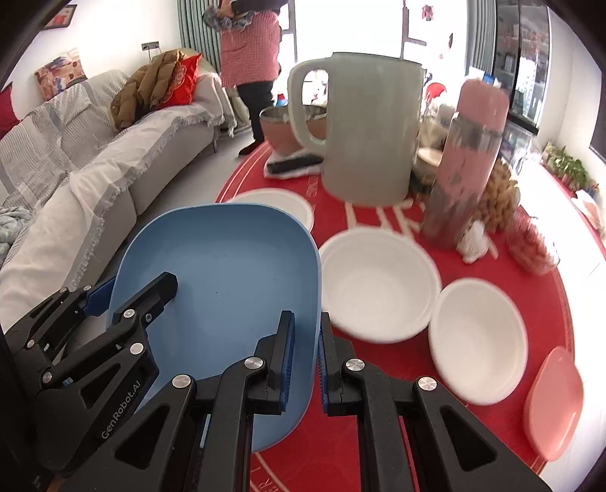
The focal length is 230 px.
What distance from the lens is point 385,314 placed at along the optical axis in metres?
0.230

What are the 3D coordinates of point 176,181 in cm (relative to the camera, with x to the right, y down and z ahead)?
(-83.4, -50.1, 129.2)

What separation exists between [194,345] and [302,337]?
0.071 metres

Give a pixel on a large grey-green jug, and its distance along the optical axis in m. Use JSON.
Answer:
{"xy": [371, 129], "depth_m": 0.279}

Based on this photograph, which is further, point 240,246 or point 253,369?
point 240,246

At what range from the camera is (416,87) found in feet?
0.727

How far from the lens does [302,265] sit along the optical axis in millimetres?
135

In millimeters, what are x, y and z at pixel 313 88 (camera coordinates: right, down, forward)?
(130, -2625, 2896)

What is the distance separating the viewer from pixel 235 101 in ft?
4.404

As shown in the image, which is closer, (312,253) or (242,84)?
(312,253)

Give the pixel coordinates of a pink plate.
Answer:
(553, 405)

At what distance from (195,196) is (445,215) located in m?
1.239

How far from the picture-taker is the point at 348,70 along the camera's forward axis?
22.6 cm

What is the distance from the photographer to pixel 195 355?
0.422 feet

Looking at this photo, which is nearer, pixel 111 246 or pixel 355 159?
pixel 355 159

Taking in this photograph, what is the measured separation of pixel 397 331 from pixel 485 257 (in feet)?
0.755

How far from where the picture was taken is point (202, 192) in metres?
1.192

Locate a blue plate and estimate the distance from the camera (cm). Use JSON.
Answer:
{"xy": [224, 273], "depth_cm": 14.6}

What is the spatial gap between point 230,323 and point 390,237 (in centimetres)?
19.1

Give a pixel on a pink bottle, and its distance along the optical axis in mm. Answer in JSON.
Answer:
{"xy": [466, 167], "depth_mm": 197}

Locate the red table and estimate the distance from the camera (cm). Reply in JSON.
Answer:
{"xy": [391, 355], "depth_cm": 20.6}

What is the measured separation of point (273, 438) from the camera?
9.7 centimetres
